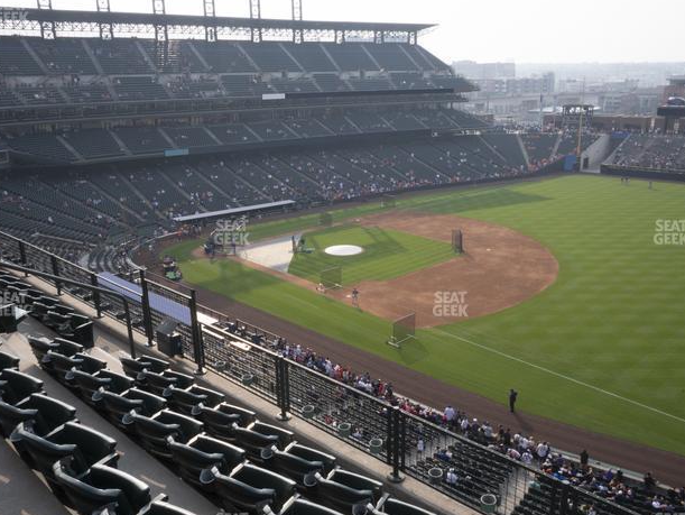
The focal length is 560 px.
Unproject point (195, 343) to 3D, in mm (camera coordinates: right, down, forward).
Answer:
(-2931, 1721, 11187)

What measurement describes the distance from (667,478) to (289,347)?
16.5 metres

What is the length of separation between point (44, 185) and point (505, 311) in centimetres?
4279

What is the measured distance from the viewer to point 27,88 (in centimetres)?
5538

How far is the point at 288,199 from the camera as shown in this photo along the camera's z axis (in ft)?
205

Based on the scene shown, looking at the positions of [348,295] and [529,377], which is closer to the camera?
[529,377]

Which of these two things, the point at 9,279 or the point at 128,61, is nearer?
the point at 9,279

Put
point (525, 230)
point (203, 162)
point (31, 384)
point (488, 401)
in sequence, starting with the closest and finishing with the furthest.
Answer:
point (31, 384), point (488, 401), point (525, 230), point (203, 162)

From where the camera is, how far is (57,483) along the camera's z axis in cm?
639

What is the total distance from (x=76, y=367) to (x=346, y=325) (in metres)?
22.7

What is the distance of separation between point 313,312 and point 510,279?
46.5ft

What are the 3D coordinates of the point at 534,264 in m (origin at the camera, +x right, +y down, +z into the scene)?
(14.22, 0.49, 41.52)

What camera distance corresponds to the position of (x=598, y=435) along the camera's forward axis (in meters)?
21.2

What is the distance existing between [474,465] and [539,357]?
1502 centimetres

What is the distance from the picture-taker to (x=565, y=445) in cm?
2070

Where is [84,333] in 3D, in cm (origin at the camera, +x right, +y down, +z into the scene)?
(-557, 165, 1212)

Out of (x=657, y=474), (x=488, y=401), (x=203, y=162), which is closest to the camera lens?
(x=657, y=474)

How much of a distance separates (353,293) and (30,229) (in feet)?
82.7

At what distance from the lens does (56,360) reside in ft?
32.3

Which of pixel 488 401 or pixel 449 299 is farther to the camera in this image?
pixel 449 299

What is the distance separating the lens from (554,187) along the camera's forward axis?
72.0 meters

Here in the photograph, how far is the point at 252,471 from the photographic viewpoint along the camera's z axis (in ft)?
22.4

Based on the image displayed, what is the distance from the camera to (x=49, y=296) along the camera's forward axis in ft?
48.9
